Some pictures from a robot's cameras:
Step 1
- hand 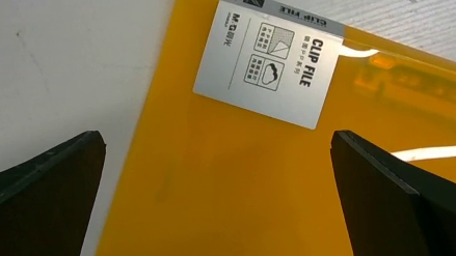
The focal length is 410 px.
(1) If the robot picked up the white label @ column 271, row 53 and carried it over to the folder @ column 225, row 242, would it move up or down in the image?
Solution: Down.
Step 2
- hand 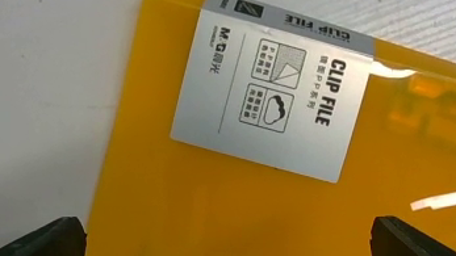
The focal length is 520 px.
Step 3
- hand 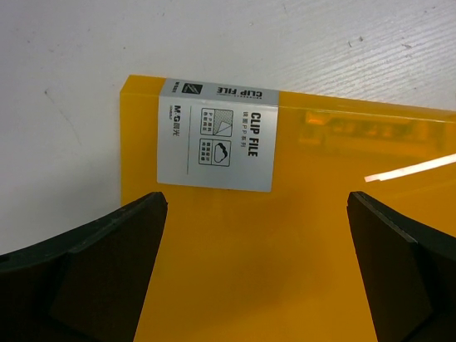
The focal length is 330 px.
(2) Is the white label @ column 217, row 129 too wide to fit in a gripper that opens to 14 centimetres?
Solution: No.
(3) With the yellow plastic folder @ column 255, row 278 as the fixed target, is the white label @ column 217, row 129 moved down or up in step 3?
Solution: Down.
